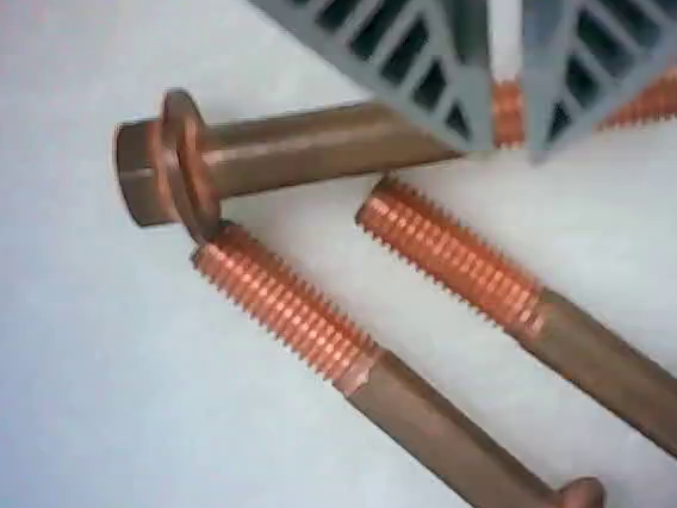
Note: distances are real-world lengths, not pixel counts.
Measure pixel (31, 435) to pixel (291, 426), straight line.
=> 2.9 in
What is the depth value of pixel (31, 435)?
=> 6.0 in
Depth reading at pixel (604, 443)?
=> 6.5 in
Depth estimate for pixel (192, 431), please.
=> 6.1 in
